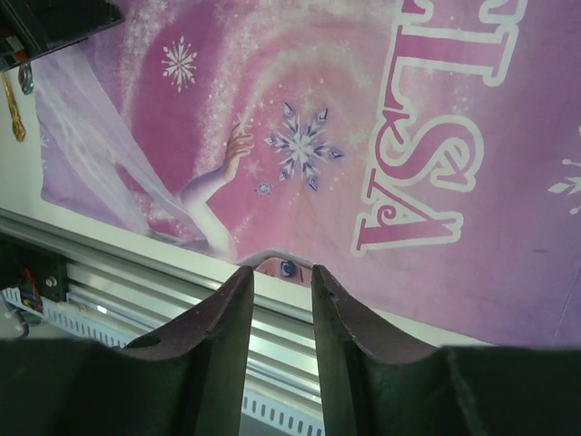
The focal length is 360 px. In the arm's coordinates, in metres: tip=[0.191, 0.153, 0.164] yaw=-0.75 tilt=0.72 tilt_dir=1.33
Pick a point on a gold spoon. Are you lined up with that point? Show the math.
Gold spoon: pixel (19, 129)
Spot straight below the gripper: (356, 202)
Offset right in the picture ≈ -0.404 m
Offset up in the picture ≈ 0.050 m
Picture right, in the arm's axes = (cos(yaw), sin(yaw)) = (cos(-0.75), sin(-0.75)) = (0.732, -0.682)
Picture up, in the arm's axes = (-sin(yaw), cos(yaw)) = (0.682, 0.732)
Move = offset right × picture right + offset up × picture up = -0.404 × (0.732, -0.682) + 0.050 × (0.682, 0.732) = (-0.262, 0.312) m
New position = tip + move = (0.191, 0.153) + (-0.262, 0.312) = (-0.071, 0.465) m
Length of the move = √((-0.262)² + 0.312²) = 0.407 m
Lined up (within 0.02 m)? 0.407 ≥ 0.02, so no
